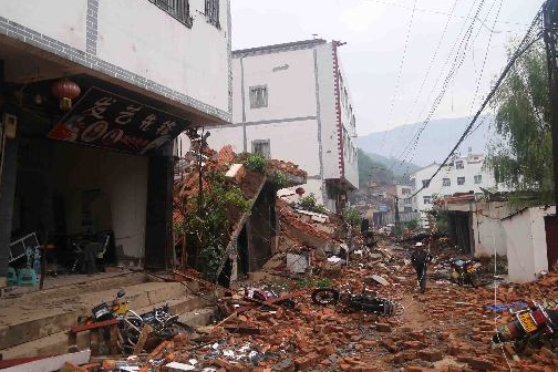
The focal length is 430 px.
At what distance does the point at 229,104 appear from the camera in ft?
35.8

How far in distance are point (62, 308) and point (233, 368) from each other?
9.78ft

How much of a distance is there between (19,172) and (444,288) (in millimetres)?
12961

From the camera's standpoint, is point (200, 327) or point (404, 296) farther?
point (404, 296)

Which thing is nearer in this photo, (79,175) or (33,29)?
(33,29)

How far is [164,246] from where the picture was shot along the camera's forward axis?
10.7m

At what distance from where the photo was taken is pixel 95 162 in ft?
37.0

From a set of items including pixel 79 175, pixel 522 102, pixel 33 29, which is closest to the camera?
pixel 33 29

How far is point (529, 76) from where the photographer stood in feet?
66.5

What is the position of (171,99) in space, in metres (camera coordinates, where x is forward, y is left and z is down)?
(8.54, 2.17, -1.74)

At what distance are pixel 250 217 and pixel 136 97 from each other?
26.2ft

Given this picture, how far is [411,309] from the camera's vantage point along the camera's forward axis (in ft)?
37.3

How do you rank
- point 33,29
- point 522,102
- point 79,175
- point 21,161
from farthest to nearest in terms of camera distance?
point 522,102
point 79,175
point 21,161
point 33,29

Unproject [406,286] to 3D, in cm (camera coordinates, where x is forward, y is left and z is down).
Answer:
(1526, -445, 348)

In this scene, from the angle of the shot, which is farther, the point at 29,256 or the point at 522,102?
the point at 522,102

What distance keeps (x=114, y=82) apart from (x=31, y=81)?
1.27m

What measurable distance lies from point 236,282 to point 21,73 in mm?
8616

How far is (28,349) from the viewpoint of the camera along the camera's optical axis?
563cm

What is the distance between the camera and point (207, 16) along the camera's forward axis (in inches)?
393

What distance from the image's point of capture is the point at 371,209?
65.2m

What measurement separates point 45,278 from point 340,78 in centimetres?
2426

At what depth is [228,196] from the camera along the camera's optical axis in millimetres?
11443

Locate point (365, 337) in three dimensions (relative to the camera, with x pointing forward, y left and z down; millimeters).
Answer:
(8550, -1692, 2947)
